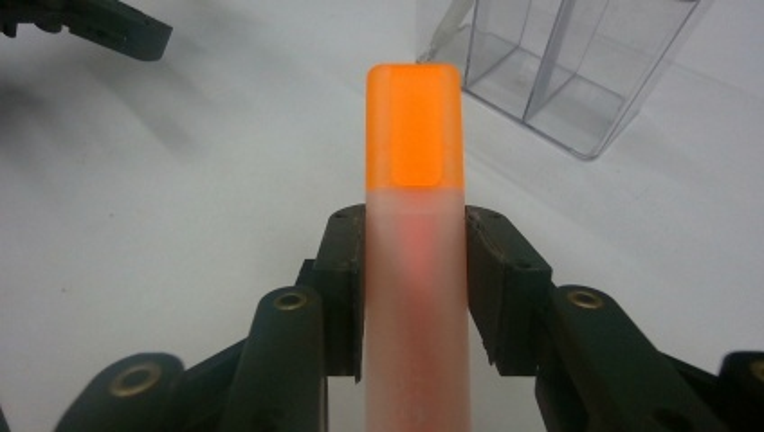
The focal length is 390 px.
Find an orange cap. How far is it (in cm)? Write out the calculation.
Location: (415, 157)
Edge pixels: (414, 65), (414, 186)
Span in the image = 186 - 65 = 121 px
Real span ≈ 3.0 cm
Distance from the camera = focal length · real span / span in the image = 390 · 3.0 / 121 = 9.7 cm
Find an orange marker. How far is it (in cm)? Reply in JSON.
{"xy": [415, 337], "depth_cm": 8.5}
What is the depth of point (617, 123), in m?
0.184
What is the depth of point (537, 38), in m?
0.179
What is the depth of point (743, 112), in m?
0.217
